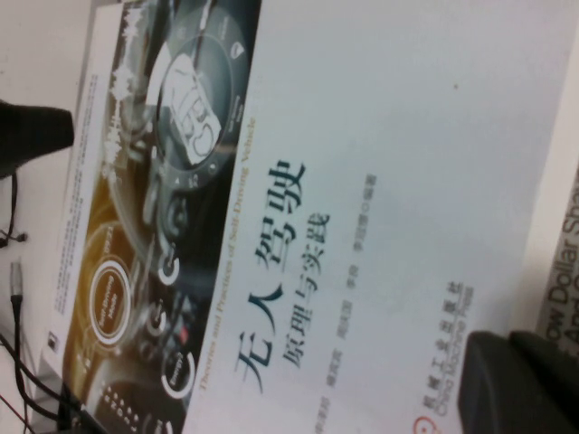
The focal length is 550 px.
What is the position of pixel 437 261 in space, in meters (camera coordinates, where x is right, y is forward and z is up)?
(0.038, 0.139, -0.008)

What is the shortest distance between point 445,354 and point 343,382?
3.4cm

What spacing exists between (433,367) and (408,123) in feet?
0.209

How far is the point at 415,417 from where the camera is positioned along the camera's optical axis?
5.53 inches

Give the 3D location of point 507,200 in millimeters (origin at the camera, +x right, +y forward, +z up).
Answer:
(50, 127, 7)

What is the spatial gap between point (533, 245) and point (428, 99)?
0.046 metres

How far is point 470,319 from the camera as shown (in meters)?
0.132

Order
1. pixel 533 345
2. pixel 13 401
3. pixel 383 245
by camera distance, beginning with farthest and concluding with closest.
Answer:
pixel 13 401 > pixel 383 245 > pixel 533 345

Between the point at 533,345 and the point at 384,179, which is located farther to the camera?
the point at 384,179

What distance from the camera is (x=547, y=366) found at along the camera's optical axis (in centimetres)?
9.9

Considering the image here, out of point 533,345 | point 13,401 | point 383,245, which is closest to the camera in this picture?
point 533,345

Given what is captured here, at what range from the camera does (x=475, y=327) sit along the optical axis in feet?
0.429

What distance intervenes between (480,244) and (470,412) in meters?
0.040

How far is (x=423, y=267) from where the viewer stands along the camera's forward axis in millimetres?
141

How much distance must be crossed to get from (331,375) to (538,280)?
66mm

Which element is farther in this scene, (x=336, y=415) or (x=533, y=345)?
(x=336, y=415)

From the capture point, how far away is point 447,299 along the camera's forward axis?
136 mm

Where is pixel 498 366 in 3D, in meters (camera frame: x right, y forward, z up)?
(0.038, 0.099, -0.025)

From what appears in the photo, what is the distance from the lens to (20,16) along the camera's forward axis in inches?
26.30

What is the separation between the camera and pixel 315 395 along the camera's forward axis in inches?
6.51

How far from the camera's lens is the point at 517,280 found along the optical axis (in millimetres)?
125

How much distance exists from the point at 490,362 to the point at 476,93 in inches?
2.61
